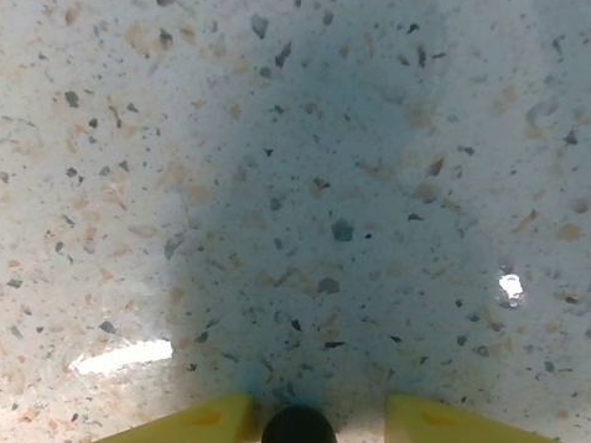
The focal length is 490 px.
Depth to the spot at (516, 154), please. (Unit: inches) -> About 2.9in from the camera.
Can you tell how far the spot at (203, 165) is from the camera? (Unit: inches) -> The depth is 3.1in.
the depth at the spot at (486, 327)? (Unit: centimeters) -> Approximately 8.2cm.
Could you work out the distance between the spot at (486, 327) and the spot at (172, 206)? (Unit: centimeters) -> My estimate is 5.7cm.
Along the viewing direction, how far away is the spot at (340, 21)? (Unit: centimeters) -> Somewhere near 7.0cm.
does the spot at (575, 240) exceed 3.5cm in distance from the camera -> Yes.
